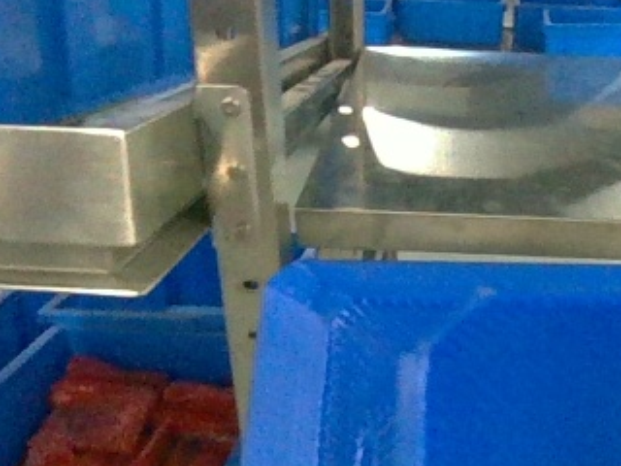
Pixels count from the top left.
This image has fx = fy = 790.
The spot at pixel 173,397 lies at roughly 107.4 centimeters from the camera.
The camera is separated from the spot at pixel 24,121 by 54.0 centimeters.
Weighing the spot at pixel 253,193 against the spot at pixel 0,352 for camera distance, the nearer is the spot at pixel 253,193.
Of the spot at pixel 169,369 and the spot at pixel 99,6, the one nearer the lens is the spot at pixel 99,6.
The spot at pixel 24,121 lies at a distance from the spot at pixel 173,397 of about 60.8 centimeters.
A straight line from the spot at pixel 183,160 to the spot at pixel 0,352 would be 85.0 centimeters long.
